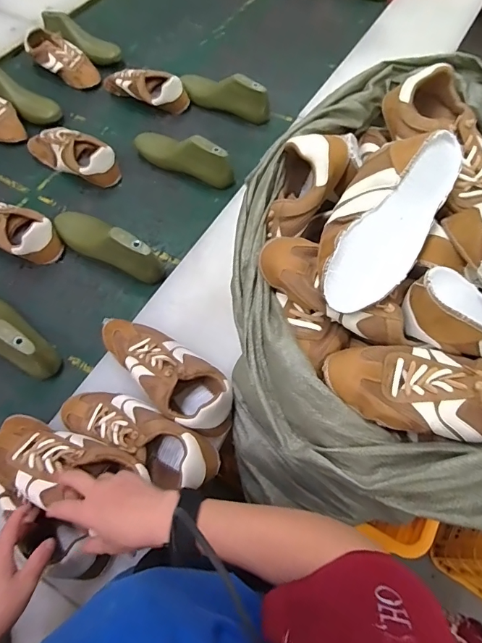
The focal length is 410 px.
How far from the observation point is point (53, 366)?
27.61 inches

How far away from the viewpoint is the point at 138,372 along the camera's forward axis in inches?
23.33

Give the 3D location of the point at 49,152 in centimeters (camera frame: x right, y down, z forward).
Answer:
(-44.1, -38.9, 94.8)

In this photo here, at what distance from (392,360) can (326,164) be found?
0.243 m

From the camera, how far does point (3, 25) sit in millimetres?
1221

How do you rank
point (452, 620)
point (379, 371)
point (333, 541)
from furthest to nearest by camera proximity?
point (452, 620) > point (379, 371) > point (333, 541)

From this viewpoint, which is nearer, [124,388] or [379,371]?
[379,371]

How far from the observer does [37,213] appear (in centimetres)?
83.0

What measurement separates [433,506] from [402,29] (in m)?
1.348

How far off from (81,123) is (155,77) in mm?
225

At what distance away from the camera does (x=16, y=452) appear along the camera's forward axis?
0.520 m

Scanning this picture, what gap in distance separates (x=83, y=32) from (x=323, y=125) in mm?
999

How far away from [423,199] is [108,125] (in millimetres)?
895

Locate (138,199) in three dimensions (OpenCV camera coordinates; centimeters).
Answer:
(-23.5, -28.0, 94.6)

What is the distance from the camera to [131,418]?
1.894ft

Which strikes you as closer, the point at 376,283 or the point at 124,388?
the point at 376,283

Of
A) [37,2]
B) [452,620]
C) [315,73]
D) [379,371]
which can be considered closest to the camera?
[379,371]

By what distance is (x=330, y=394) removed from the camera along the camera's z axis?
0.434 m

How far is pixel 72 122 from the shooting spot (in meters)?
1.063

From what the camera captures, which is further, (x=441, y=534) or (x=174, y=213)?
(x=441, y=534)

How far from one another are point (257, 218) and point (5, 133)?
81.5cm

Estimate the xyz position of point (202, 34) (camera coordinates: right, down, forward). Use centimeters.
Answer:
(-11.8, -87.6, 125.6)

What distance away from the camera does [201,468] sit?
0.540m
